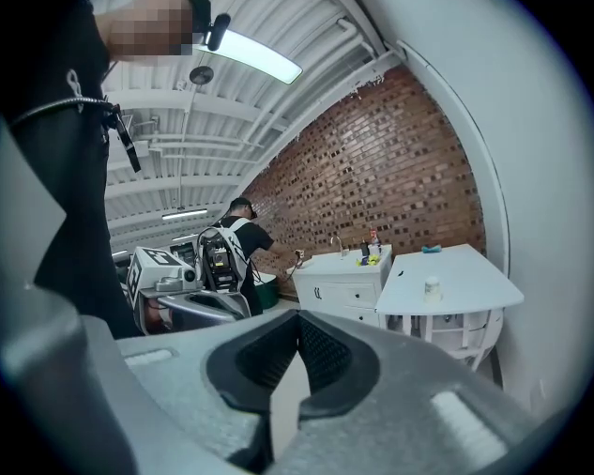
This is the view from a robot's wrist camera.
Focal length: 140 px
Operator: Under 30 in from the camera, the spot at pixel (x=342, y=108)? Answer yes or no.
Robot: No
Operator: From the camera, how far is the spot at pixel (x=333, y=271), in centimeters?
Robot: 114.4 cm
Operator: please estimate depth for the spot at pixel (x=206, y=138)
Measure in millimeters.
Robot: 1498 mm
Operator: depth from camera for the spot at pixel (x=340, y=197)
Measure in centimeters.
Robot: 147.2 cm
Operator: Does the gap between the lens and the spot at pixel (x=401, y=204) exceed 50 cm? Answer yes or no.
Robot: Yes
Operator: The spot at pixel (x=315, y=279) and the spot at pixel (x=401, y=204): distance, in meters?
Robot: 1.040 m
